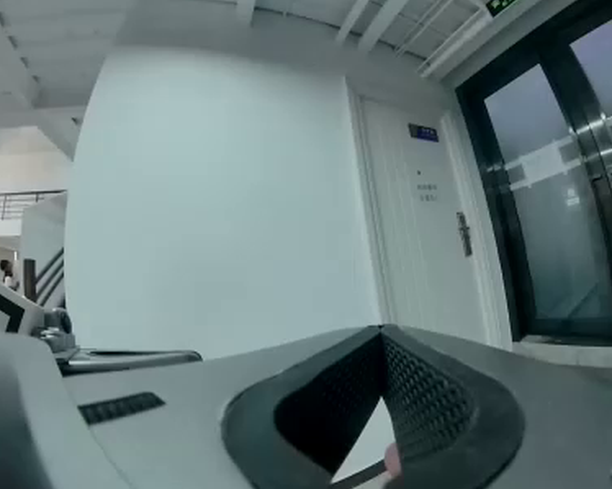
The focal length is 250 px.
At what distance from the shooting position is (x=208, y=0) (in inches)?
44.64

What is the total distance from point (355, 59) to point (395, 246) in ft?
4.341

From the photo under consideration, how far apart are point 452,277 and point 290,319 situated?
1081mm

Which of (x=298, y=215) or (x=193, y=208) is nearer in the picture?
(x=193, y=208)

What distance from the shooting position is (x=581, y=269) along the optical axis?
1.017m

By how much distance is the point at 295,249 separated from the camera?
117.1cm

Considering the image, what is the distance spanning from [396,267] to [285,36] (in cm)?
159.7

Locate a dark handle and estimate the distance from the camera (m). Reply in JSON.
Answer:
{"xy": [463, 234], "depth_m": 1.528}

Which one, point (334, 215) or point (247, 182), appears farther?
point (334, 215)

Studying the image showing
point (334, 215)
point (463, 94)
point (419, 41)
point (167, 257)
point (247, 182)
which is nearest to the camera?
point (167, 257)

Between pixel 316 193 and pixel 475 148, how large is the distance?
151.8 centimetres

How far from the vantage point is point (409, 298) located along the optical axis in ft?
4.424

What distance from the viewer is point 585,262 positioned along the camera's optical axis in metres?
0.988

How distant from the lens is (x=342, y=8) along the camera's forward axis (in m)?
1.219

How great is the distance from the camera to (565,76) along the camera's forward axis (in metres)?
0.815

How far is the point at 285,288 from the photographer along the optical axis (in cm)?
113.8

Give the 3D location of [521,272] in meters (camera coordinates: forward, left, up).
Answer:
(1.486, -1.658, -0.293)

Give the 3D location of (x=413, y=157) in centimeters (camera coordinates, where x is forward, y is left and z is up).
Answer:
(148.1, -70.6, 58.3)
